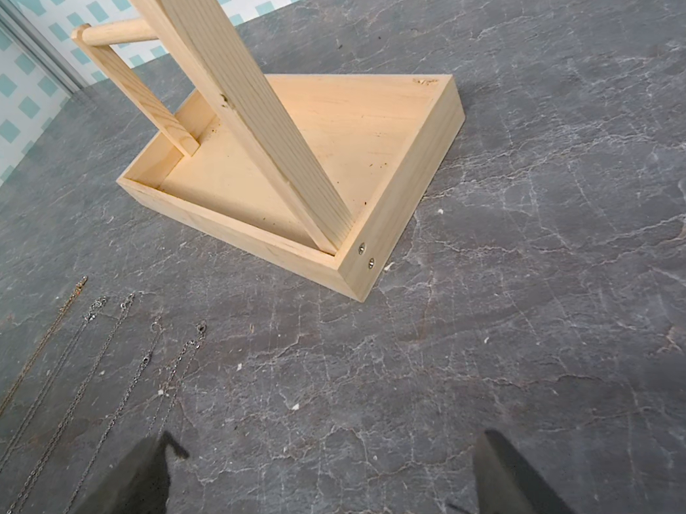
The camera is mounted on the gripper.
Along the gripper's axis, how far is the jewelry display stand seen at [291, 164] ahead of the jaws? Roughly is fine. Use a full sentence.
Looking down the gripper's axis, the fingertips are behind the jewelry display stand seen at [291, 164] by 5 in.

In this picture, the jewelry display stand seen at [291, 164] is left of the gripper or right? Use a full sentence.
For alignment with the jewelry display stand seen at [291, 164], the direction of travel is left.

